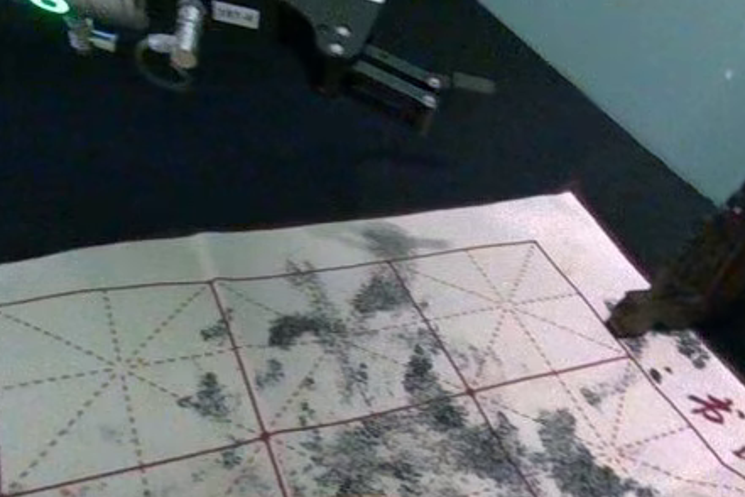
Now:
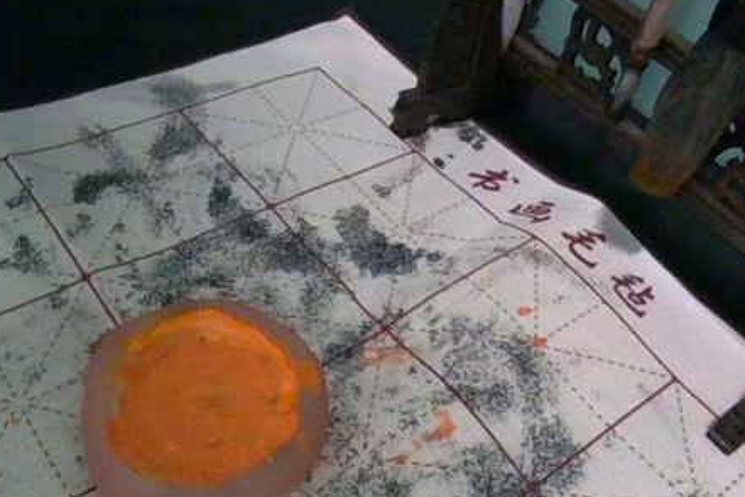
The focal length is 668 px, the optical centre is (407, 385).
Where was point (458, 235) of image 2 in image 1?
[674, 472]
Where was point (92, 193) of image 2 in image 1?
[287, 337]
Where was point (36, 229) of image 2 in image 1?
[225, 368]
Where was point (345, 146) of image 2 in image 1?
[555, 335]
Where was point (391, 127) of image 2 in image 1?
[606, 323]
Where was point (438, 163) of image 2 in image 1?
[654, 375]
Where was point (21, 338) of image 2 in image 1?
[184, 496]
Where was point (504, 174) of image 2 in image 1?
[728, 405]
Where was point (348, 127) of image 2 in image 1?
[561, 315]
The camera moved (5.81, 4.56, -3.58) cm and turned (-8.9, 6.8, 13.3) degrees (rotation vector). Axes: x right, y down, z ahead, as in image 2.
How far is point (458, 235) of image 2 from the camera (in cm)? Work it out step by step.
Same point in image 1: (674, 472)
Lens distortion: small
Corrected for the turn = (674, 472) rotated by (8.9, -6.8, -13.3) degrees = (586, 315)
Parallax in x = 586 − 458 = 128 px
Pixels from centre = 586 − 407 = 179 px
Depth = (focal length × move right − pixels from centre × move ahead) / parallax = (668 × 5.81 − 179 × (-3.58)) / 128 = (3881.08 − (-640.82)) / 128 = 4521.9 / 128 = 35.3 cm
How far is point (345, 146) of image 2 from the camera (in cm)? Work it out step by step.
Same point in image 1: (555, 335)
Lens distortion: small
Corrected for the turn = (555, 335) rotated by (8.9, -6.8, -13.3) degrees = (449, 207)
Parallax in x = 449 − 345 = 104 px
Pixels from centre = 449 − 407 = 42 px
Depth = (focal length × move right − pixels from centre × move ahead) / parallax = (668 × 5.81 − 42 × (-3.58)) / 104 = (3881.08 − (-150.36)) / 104 = 4031.44 / 104 = 38.8 cm
